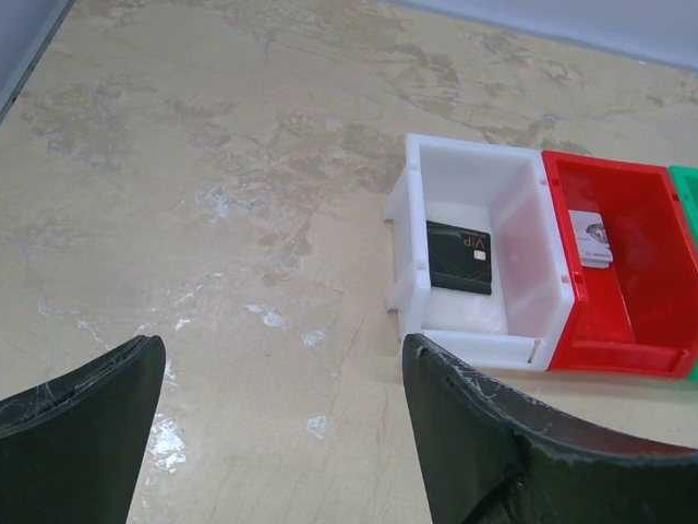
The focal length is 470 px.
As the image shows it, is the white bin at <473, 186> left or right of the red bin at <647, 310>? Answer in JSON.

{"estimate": "left"}

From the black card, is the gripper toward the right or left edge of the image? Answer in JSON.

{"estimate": "left"}

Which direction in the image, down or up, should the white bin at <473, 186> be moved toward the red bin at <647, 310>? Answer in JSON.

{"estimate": "down"}

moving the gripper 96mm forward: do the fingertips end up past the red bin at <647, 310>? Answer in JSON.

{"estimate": false}

